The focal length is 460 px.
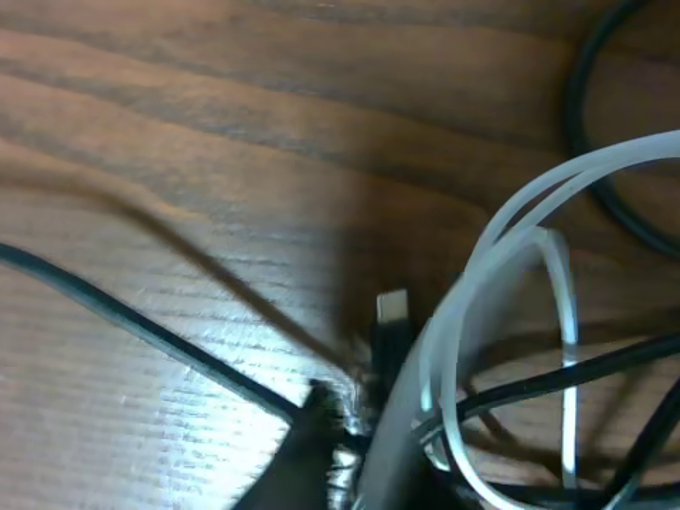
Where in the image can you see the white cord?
[568,337]

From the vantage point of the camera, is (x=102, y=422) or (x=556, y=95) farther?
(x=102, y=422)

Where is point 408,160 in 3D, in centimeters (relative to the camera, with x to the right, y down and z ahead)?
(1.7, -2.3, 11.2)

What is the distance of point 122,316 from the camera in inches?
4.90

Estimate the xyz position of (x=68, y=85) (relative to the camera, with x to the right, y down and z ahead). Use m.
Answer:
(-0.070, -0.044, 0.118)

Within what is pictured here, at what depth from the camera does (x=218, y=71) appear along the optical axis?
0.373 ft

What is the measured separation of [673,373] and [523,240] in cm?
5.0

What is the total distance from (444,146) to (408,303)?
4.0 centimetres

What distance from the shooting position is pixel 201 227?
11.9cm

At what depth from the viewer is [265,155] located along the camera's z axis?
11.5 cm

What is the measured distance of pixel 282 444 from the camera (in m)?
0.12

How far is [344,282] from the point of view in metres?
0.12

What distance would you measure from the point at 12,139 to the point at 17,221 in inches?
0.86

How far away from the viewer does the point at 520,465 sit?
11.9 centimetres

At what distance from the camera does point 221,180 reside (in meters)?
0.12

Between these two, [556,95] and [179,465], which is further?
[179,465]

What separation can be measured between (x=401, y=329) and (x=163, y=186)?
0.235 feet
